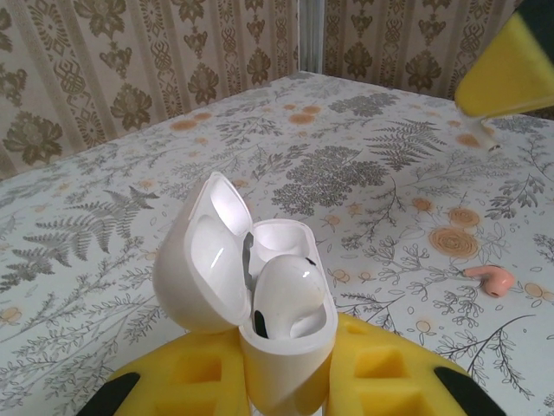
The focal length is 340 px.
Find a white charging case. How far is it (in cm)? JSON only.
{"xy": [290, 367], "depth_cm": 6.4}
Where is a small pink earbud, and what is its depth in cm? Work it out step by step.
Pixel: (489, 279)
Opposite edges: (481, 287), (498, 266)
Apparent size = √((498 − 481)² + (287 − 266)²) = 27 px
Actual size ≈ 2.0 cm
Distance = focal length × actual size / apparent size = 340 × 2.0 / 27 = 25.2 cm
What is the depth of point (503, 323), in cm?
22.4
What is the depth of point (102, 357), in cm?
21.6
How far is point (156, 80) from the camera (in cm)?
54.1
